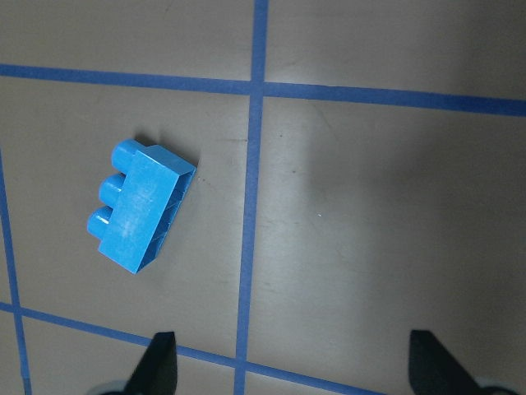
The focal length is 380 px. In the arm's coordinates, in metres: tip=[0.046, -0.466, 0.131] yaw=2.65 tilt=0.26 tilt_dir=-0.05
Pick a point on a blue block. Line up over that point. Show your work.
Blue block: at (143, 199)
Where the gripper would land: (323, 235)
Error right in the image: about -0.131 m
Error up in the image: about 0.031 m
Image right, in the arm's axes = (cos(yaw), sin(yaw)) = (cos(2.65), sin(2.65)) = (-0.882, 0.472)
Image up, in the arm's axes = (-sin(yaw), cos(yaw)) = (-0.472, -0.882)
Move = error right * image right + error up * image up = -0.131 * (-0.882, 0.472) + 0.031 * (-0.472, -0.882) = (0.101, -0.089) m
Target = tip + move = (0.046, -0.466) + (0.101, -0.089) = (0.147, -0.555) m
Length of the move = sqrt(0.101^2 + (-0.089)^2) = 0.135 m
Lined up before moving (within 0.02 m)? 0.135 >= 0.02, so no
